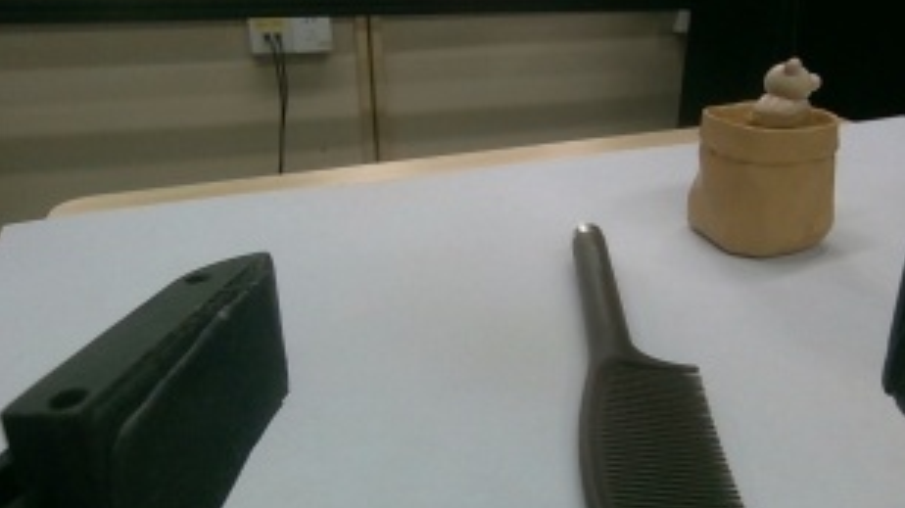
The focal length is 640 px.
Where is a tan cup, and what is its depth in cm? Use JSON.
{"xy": [765, 186], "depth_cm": 35.0}
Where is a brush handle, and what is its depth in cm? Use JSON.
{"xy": [600, 292], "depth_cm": 30.2}
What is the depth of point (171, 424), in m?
0.065
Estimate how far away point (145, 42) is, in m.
1.259
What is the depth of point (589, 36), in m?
1.702
